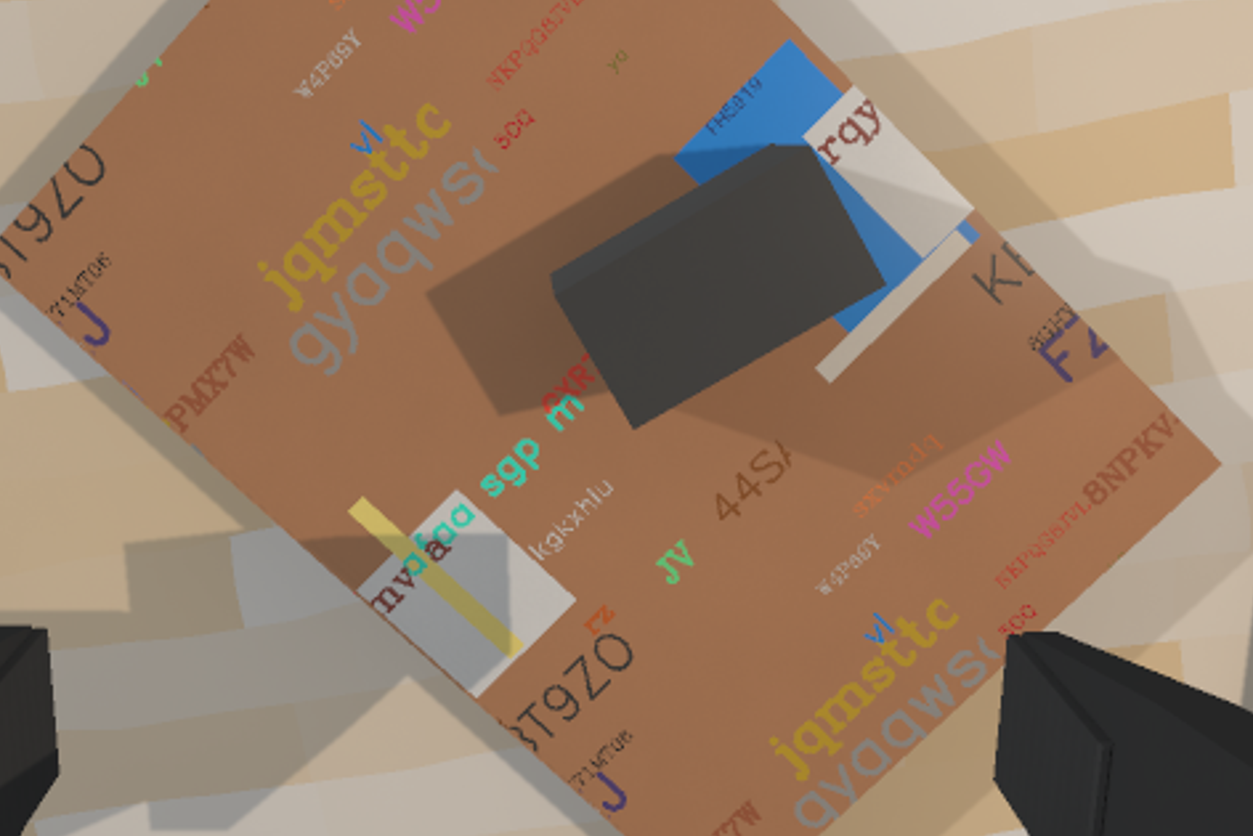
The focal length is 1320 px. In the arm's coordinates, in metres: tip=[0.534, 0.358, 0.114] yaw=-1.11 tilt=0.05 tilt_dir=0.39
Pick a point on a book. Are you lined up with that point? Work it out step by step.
Book: pixel (455, 410)
Spot straight below the gripper: (526, 486)
Gap right in the image ≈ -0.012 m
Gap up in the image ≈ 0.014 m
Image right, in the arm's axes = (cos(yaw), sin(yaw)) = (cos(-1.11), sin(-1.11)) = (0.445, -0.896)
Image up, in the arm's axes = (-sin(yaw), cos(yaw)) = (0.896, 0.445)
Move = gap right × image right + gap up × image up = -0.012 × (0.445, -0.896) + 0.014 × (0.896, 0.445) = (0.007, 0.017) m
New position = tip + move = (0.534, 0.358) + (0.007, 0.017) = (0.541, 0.375) m
Length of the move = √(0.007² + 0.017²) = 0.018 m
Lined up (within 0.02 m)? 0.018 < 0.02, so yes
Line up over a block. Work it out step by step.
Block: pixel (715, 279)
Spot straight below the gripper: (526, 486)
Gap right in the image ≈ 0.028 m
Gap up in the image ≈ 0.040 m
Image right, in the arm's axes = (cos(yaw), sin(yaw)) = (cos(-1.11), sin(-1.11)) = (0.445, -0.896)
Image up, in the arm's axes = (-sin(yaw), cos(yaw)) = (0.896, 0.445)
Move = gap right × image right + gap up × image up = 0.028 × (0.445, -0.896) + 0.040 × (0.896, 0.445) = (0.048, -0.007) m
New position = tip + move = (0.534, 0.358) + (0.048, -0.007) = (0.582, 0.351) m
Length of the move = √(0.048² + (-0.007)²) = 0.049 m
Lined up before moving (within 0.02 m)? 0.049 ≥ 0.02, so no
